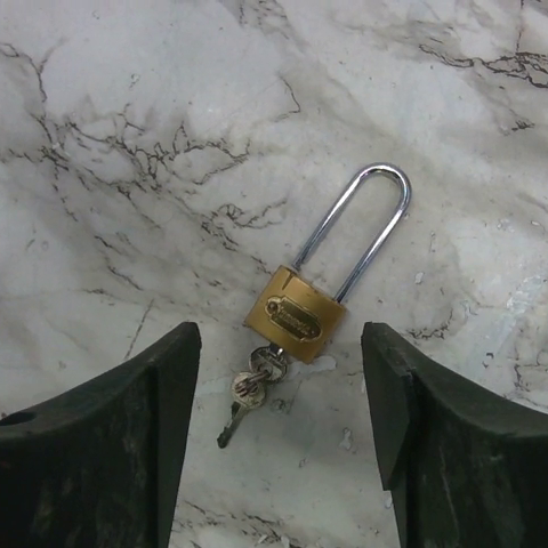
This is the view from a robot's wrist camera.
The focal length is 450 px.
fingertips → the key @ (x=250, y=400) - 0.04 metres
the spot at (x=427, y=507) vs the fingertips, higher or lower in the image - lower
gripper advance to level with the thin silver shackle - 0.06 metres
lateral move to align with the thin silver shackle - right: 0.04 metres
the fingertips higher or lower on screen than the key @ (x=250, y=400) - higher
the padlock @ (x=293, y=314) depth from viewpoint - 0.16 metres
